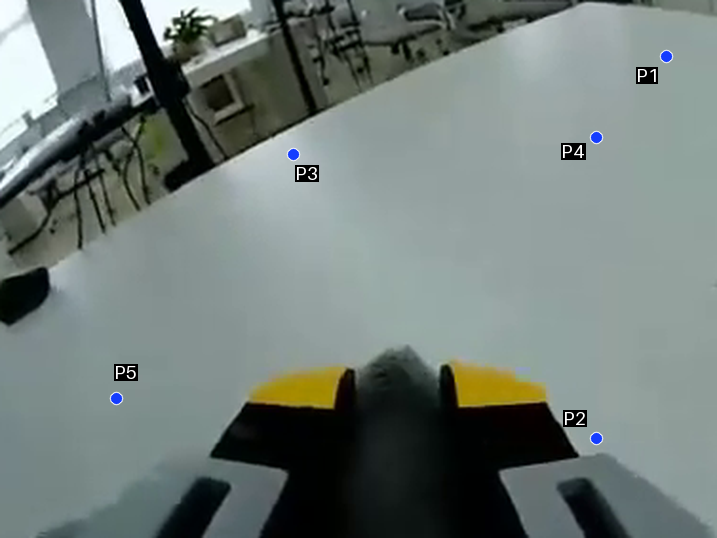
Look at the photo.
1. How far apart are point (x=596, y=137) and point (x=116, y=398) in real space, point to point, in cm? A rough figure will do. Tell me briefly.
38 centimetres
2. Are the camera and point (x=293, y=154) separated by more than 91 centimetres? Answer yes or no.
no
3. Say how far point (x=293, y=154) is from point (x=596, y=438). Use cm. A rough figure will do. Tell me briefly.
Straight line: 37 centimetres.
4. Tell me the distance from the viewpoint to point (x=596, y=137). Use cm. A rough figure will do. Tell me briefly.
I'd estimate 25 centimetres.
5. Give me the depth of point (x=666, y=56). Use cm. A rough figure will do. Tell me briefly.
That's 32 centimetres.
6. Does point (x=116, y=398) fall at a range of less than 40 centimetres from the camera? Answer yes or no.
yes
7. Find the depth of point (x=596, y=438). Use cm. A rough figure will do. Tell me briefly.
Around 12 centimetres.
